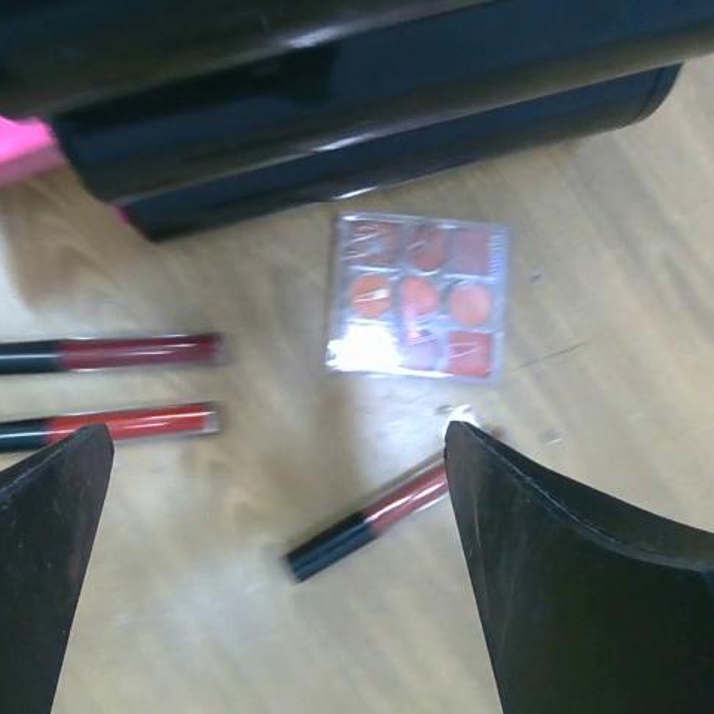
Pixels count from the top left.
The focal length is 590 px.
Operator: Depth reading at the small square palette at pixel column 418, row 308? Roughly is fine. Say it as you would aloud.
Robot: ten inches
Operator: How far left/right must the TCP travel to sit in line with the small square palette at pixel column 418, row 308? Roughly is fine. Say it as you would aloud.
Robot: right two inches
